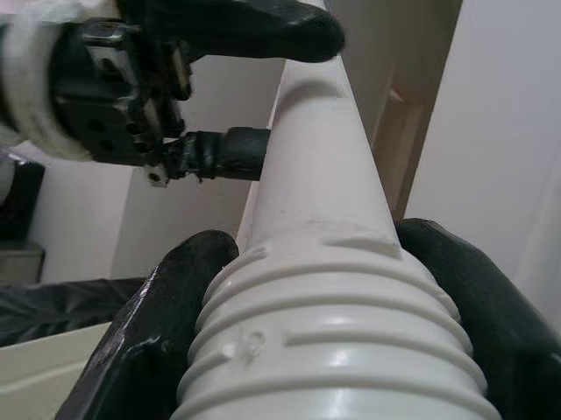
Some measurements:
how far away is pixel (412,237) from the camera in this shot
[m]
0.080
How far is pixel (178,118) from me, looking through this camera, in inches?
6.1
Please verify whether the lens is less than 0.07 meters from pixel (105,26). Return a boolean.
False
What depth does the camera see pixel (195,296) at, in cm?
6.8
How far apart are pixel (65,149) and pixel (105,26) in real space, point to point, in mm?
54
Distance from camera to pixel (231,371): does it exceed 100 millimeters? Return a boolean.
False
